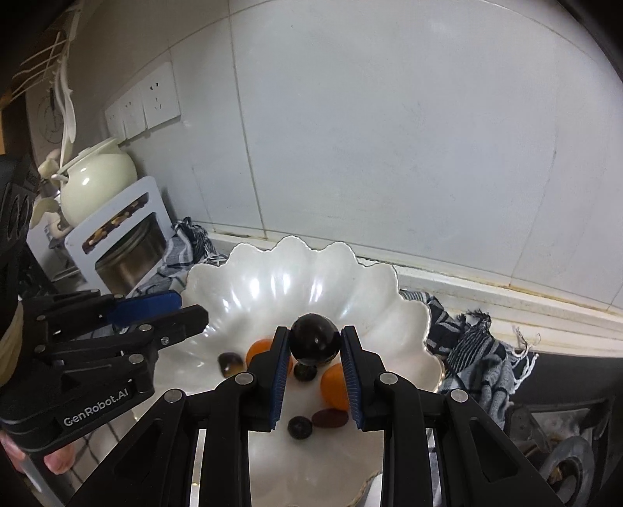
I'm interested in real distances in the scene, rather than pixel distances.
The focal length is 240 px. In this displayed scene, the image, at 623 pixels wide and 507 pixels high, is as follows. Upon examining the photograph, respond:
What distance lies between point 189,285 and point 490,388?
33.7 centimetres

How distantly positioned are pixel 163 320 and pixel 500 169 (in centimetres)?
29.1

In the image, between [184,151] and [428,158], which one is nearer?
[428,158]

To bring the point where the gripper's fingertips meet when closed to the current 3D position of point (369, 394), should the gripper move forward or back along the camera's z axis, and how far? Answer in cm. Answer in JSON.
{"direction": "back", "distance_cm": 5.6}

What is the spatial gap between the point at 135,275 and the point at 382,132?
41.6 centimetres

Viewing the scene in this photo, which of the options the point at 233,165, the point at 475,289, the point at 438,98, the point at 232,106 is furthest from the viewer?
the point at 233,165

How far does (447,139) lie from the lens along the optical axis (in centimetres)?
17.0

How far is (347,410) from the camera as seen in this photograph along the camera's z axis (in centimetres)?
18.2

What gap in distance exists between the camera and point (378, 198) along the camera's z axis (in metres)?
0.241

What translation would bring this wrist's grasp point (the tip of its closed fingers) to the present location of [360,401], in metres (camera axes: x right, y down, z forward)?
(0.014, 0.008, -0.058)

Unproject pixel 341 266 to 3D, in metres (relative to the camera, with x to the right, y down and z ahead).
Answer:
(0.030, -0.002, 0.276)

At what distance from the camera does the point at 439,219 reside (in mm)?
227

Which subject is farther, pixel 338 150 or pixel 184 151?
pixel 184 151

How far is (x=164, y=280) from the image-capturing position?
1.066 feet

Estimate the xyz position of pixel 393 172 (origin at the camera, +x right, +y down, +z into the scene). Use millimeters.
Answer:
(78, -94, 216)

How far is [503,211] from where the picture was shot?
18.6cm

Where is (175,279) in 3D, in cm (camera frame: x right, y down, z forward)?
(-21.8, 1.7, 32.9)

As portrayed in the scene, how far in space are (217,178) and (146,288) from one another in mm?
201

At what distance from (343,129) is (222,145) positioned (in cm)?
15.7

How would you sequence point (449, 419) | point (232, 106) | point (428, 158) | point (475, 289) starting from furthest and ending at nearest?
point (475, 289) → point (232, 106) → point (428, 158) → point (449, 419)

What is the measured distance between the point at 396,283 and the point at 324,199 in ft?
0.402

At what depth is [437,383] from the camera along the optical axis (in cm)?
14.6

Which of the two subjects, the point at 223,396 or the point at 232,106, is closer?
the point at 223,396

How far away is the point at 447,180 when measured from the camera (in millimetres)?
196

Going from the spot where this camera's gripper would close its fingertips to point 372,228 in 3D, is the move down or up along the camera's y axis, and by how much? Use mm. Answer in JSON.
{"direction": "up", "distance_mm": 82}

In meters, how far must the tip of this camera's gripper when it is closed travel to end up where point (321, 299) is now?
0.153

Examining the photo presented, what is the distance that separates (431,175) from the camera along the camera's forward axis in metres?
0.201
